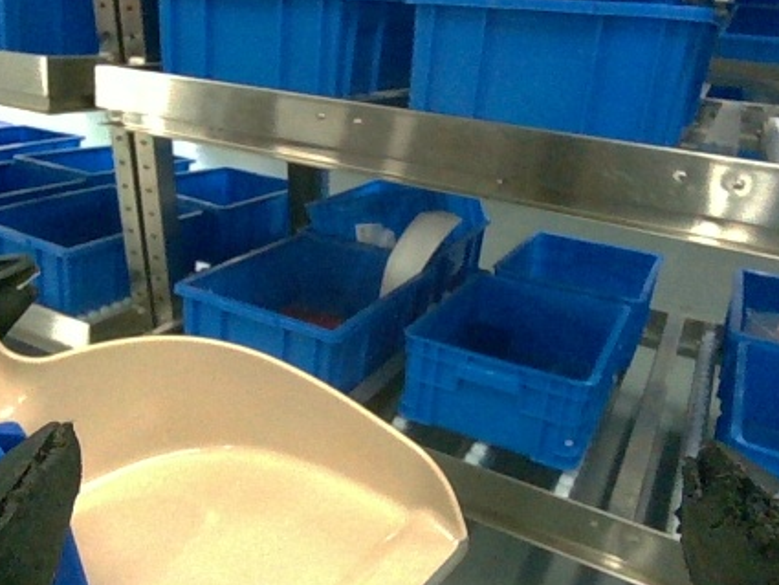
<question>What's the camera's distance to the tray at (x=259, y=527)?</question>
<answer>It's 30.7 centimeters away.</answer>
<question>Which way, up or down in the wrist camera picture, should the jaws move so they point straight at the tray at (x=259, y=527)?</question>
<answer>Down, in the camera frame.</answer>
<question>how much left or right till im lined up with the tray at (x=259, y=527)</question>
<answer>3.3 centimeters left, roughly.</answer>
